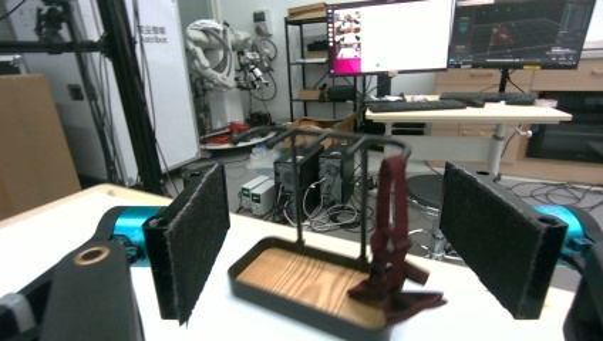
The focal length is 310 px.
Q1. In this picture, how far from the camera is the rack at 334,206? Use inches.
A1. 78.1

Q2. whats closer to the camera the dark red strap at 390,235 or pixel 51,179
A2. dark red strap at 390,235

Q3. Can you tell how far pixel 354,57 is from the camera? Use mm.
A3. 1637

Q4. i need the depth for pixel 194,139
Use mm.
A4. 2635

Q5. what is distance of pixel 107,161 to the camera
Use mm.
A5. 1290

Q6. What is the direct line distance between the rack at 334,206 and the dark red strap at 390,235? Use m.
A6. 1.708

